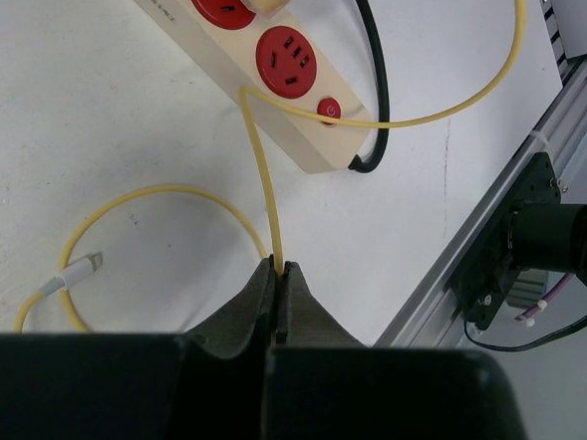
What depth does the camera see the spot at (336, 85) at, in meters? 0.223 m
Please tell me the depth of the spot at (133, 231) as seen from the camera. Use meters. 0.192 m
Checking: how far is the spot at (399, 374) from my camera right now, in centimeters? 3.2 cm
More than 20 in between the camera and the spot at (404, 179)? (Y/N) N
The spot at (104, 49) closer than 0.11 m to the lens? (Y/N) N
